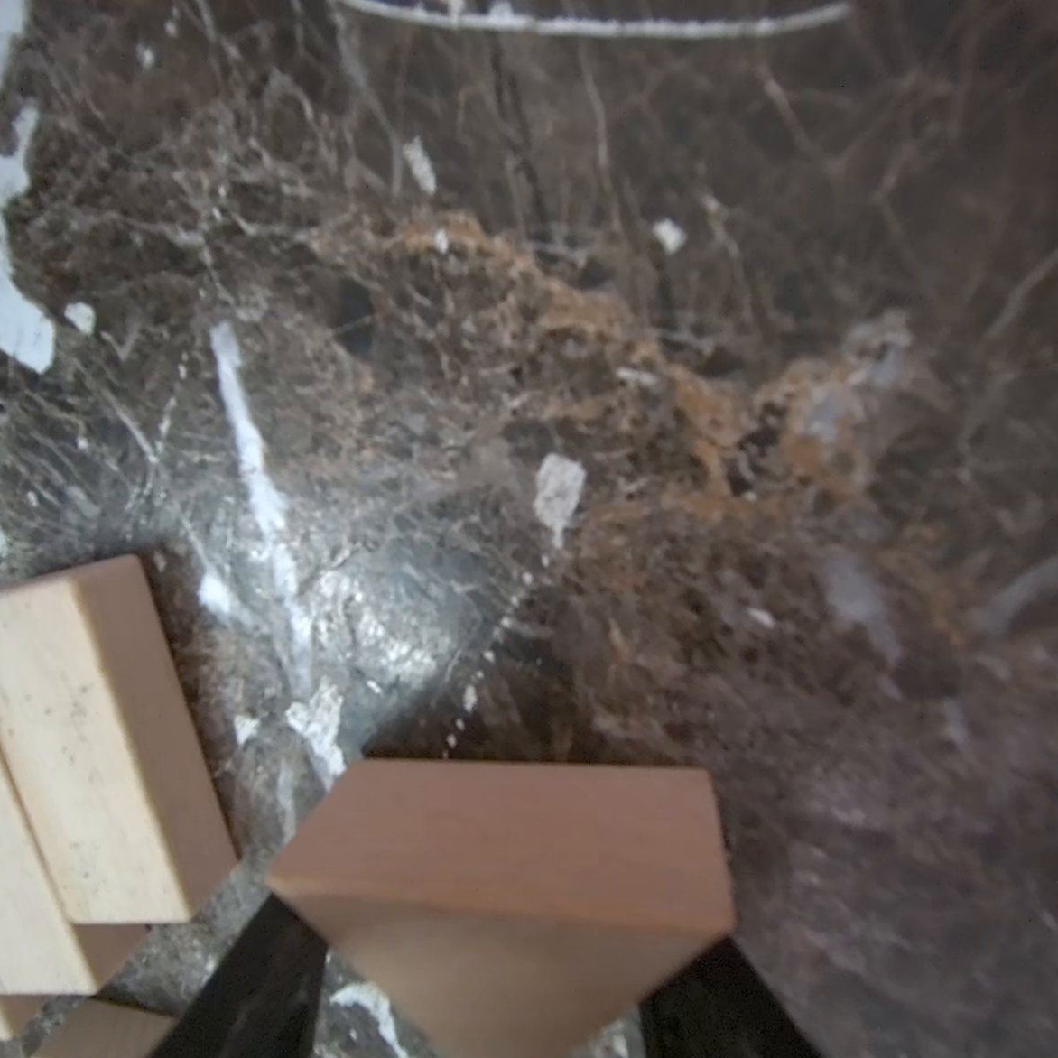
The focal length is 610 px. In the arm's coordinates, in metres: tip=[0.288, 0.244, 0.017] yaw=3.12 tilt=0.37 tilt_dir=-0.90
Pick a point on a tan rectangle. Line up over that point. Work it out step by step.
Tan rectangle: pixel (40, 953)
Where the gripper would land: (492, 852)
Error right in the image ≈ -0.088 m
Error up in the image ≈ -0.029 m
Image right, in the arm's axes = (cos(yaw), sin(yaw)) = (cos(3.12), sin(3.12)) = (-1.000, 0.022)
Image up, in the arm's axes = (-sin(yaw), cos(yaw)) = (-0.022, -1.000)
Move = error right × image right + error up × image up = -0.088 × (-1.000, 0.022) + (-0.029) × (-0.022, -1.000) = (0.089, 0.027) m
New position = tip + move = (0.288, 0.244) + (0.089, 0.027) = (0.377, 0.271) m
Length of the move = √(0.089² + 0.027²) = 0.093 m
Lined up already (within 0.02 m)? 0.093 ≥ 0.02, so no
